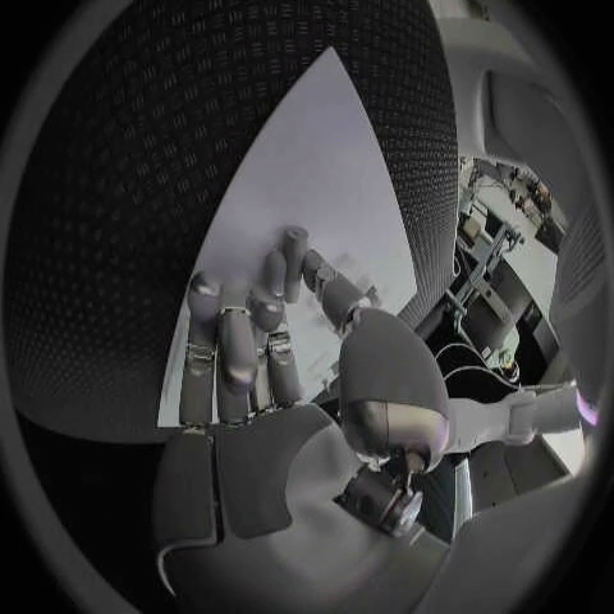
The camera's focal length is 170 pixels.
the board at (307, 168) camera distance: 0.095 meters.
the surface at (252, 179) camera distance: 0.086 meters.
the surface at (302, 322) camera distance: 0.197 meters.
